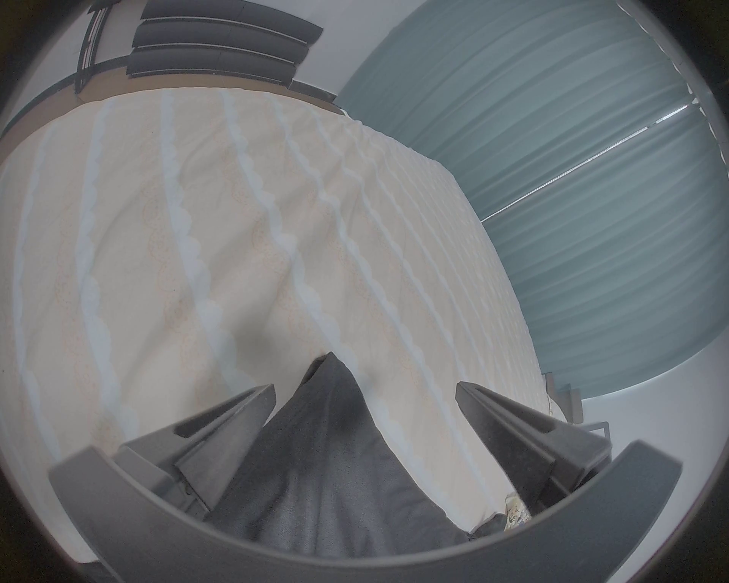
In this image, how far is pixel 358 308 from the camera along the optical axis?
0.608ft

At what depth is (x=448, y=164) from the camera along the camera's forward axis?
112.5 cm

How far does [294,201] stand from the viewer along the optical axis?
0.180 metres

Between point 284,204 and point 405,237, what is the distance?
0.185 m

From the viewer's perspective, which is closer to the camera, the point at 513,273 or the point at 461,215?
the point at 461,215

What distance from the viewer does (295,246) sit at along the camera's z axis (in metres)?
0.164

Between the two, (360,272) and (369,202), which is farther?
(369,202)

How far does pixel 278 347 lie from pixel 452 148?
59.54 inches

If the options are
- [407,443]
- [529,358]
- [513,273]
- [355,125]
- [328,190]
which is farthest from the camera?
[513,273]

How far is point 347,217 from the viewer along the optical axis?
8.76 inches

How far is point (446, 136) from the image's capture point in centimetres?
105.0

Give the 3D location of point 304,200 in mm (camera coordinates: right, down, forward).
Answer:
(-61, -94, 188)

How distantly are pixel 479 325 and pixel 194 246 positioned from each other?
451mm

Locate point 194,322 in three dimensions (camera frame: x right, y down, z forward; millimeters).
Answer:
(-103, 19, 97)

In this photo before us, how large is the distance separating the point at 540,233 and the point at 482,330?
1.093 meters

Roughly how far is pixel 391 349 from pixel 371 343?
0.088 ft

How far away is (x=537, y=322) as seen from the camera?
1106mm

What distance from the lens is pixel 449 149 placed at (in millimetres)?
1081

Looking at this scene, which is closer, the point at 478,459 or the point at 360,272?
the point at 360,272

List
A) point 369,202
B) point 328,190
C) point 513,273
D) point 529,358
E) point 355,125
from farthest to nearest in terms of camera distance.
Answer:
point 513,273 → point 529,358 → point 355,125 → point 369,202 → point 328,190

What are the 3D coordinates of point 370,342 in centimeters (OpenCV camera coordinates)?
(0.7, 4.8, 17.9)

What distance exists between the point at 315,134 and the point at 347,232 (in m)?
0.189

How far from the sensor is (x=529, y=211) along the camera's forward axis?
3.034 ft
